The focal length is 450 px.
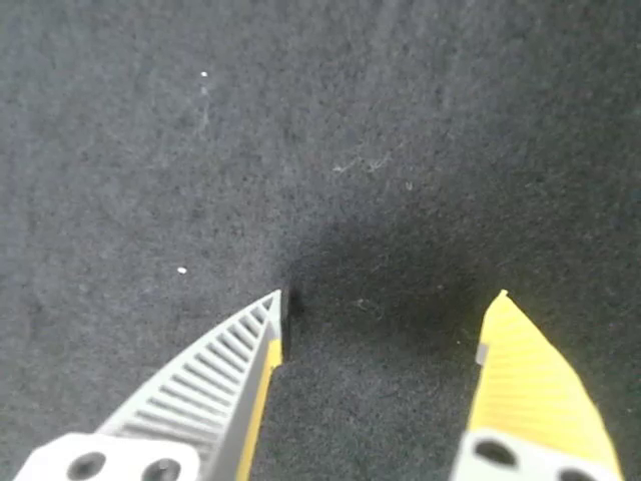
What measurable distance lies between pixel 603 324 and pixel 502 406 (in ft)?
0.194

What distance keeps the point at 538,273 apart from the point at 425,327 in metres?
0.033

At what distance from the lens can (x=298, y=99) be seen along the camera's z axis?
0.358 feet

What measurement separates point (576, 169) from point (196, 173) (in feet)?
0.309

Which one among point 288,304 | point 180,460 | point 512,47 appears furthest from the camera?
point 288,304

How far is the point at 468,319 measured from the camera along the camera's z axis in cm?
12.5

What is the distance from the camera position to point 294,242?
4.72 inches

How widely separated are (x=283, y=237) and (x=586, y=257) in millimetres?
79

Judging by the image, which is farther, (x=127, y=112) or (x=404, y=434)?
(x=404, y=434)

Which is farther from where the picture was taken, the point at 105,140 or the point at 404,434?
the point at 404,434

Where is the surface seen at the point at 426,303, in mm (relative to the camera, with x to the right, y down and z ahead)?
(32, 18, 124)

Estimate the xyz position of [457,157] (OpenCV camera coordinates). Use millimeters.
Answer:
(36, -19, 112)

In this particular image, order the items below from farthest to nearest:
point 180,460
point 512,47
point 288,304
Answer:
point 288,304 → point 512,47 → point 180,460

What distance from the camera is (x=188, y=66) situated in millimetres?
108

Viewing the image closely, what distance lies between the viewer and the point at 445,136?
111 millimetres

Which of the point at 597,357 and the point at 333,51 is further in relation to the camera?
the point at 597,357

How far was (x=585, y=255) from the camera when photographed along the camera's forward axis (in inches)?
4.67

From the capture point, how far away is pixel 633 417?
133mm

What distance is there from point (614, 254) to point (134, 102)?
0.127 meters

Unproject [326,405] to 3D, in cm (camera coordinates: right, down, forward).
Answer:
(0.5, 5.0, 13.5)

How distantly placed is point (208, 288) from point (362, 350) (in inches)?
1.82

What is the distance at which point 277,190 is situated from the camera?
11.6 cm

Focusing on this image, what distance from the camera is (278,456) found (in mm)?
141
